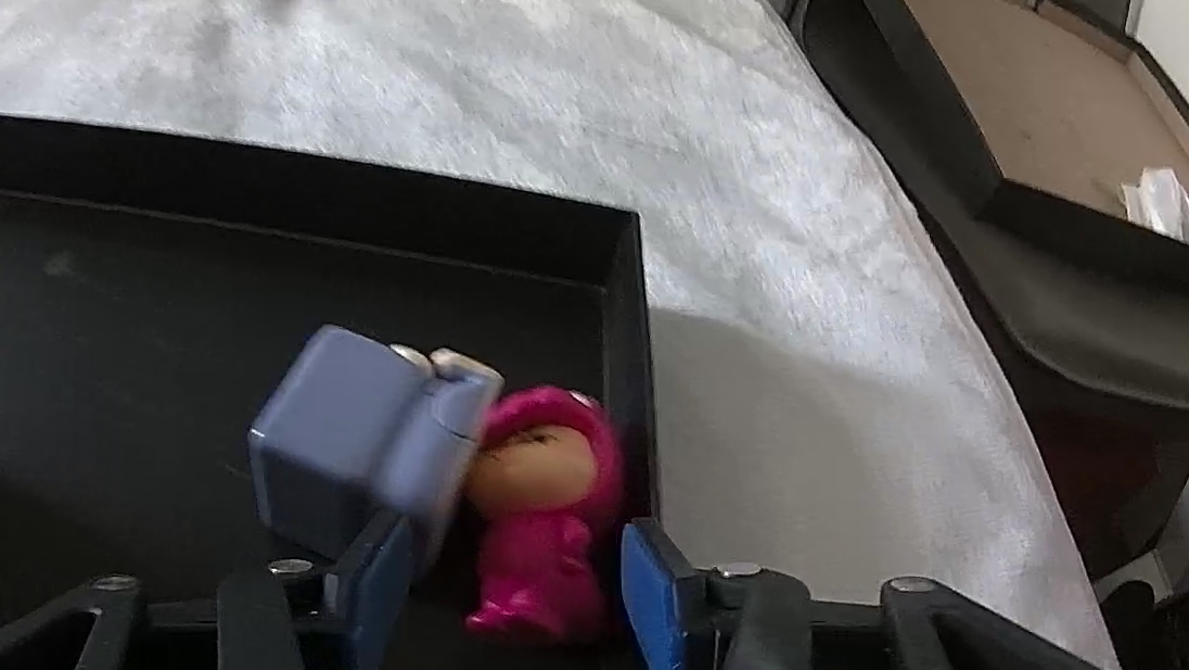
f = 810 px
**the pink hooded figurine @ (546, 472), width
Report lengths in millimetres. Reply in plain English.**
Edge to edge, the pink hooded figurine @ (546, 472) spans 31 mm.

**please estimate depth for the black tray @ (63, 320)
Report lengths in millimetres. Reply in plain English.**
Along the camera's viewing axis, the black tray @ (63, 320) is 219 mm out.

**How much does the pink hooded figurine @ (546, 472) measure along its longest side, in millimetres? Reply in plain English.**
The estimated length of the pink hooded figurine @ (546, 472) is 58 mm.

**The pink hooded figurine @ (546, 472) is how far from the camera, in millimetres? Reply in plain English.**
Looking through the camera, the pink hooded figurine @ (546, 472) is about 173 mm away.

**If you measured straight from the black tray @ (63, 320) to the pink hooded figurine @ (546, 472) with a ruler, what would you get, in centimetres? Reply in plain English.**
The 3D distance between the black tray @ (63, 320) and the pink hooded figurine @ (546, 472) comes to 15.5 cm.

